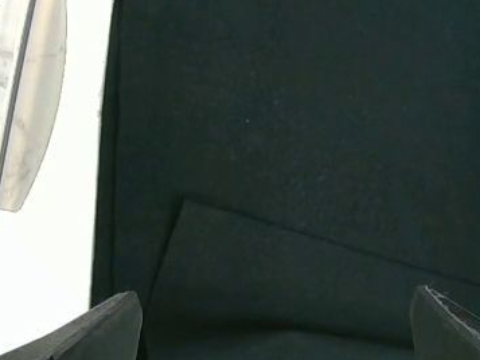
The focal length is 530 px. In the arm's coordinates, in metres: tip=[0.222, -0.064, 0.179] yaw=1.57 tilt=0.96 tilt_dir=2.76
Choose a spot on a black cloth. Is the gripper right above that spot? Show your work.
Black cloth: at (366, 106)
Spot straight below the gripper: (135, 267)
Gap right in the image ≈ 0.161 m
Gap up in the image ≈ 0.108 m
Image right, in the arm's axes = (cos(yaw), sin(yaw)) = (cos(1.57), sin(1.57)) = (0.001, 1.000)
Image up, in the arm's axes = (-sin(yaw), cos(yaw)) = (-1.000, 0.001)
Move = gap right · image right + gap up · image up = 0.161 · (0.001, 1.000) + 0.108 · (-1.000, 0.001) = (-0.108, 0.161) m
Goal = tip + move = (0.222, -0.064) + (-0.108, 0.161) = (0.114, 0.097) m
Distance to move = √((-0.108)² + 0.161²) = 0.194 m
Lined up (within 0.02 m)? 0.194 ≥ 0.02, so no
